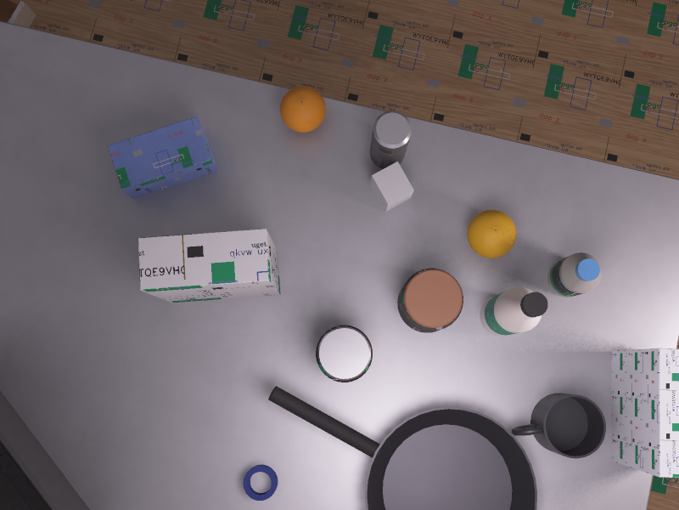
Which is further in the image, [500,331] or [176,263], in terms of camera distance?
[500,331]

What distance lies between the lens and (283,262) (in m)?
1.281

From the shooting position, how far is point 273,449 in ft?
4.084

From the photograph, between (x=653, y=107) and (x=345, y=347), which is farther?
(x=653, y=107)

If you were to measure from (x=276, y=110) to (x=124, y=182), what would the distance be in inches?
10.09

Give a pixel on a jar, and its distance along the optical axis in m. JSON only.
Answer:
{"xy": [344, 354], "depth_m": 1.142}

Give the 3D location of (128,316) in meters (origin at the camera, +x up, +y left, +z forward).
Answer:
(-0.091, 0.312, 1.270)

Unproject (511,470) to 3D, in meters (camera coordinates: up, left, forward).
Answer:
(-0.309, -0.247, 1.232)

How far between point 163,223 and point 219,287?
0.236 meters

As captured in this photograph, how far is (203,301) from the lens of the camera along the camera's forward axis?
1273 mm

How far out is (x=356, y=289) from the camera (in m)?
1.275

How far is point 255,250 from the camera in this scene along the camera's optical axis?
1.065 meters

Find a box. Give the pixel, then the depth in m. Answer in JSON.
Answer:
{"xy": [162, 158], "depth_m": 1.227}

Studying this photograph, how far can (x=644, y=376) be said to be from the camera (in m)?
1.123

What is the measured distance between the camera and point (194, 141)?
48.43 inches

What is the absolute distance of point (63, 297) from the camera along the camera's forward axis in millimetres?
1273

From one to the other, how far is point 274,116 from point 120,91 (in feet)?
0.788

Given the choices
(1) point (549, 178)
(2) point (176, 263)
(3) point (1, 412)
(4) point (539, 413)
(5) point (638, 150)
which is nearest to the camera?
(2) point (176, 263)

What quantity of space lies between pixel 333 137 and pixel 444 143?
168 millimetres
